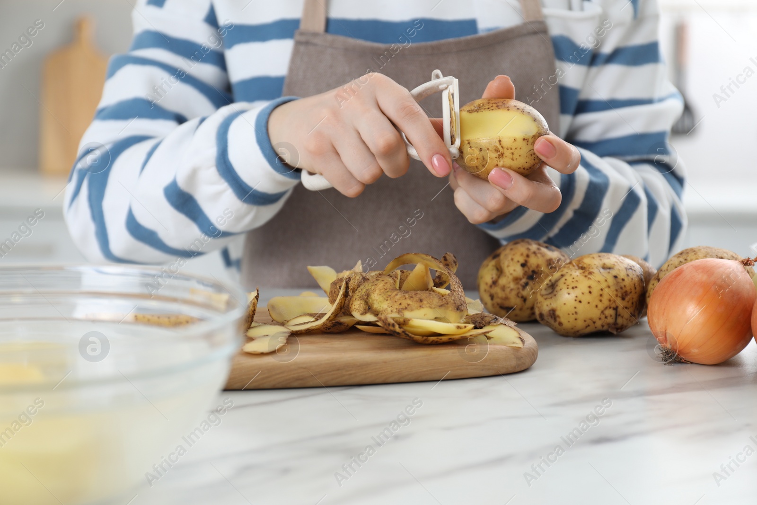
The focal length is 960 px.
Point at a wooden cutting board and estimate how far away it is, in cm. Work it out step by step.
Pixel: (370, 361)
Opposite edges: (232, 363), (536, 357)
Apparent size = √((536 − 232)² + (363 − 357)²) = 304 px
Actual size ≈ 22.7 cm
Distance from the camera = focal length × actual size / apparent size = 960 × 22.7 / 304 = 71.7 cm
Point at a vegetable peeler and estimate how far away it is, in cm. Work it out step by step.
Pixel: (446, 122)
Opposite edges: (310, 189), (459, 98)
Apparent size = √((459 − 310)² + (189 − 98)²) = 175 px
Actual size ≈ 14.0 cm
Distance from the camera = focal length × actual size / apparent size = 960 × 14.0 / 175 = 76.8 cm
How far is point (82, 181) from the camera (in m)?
1.122
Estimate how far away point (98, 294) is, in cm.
63.4
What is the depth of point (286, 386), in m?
0.708
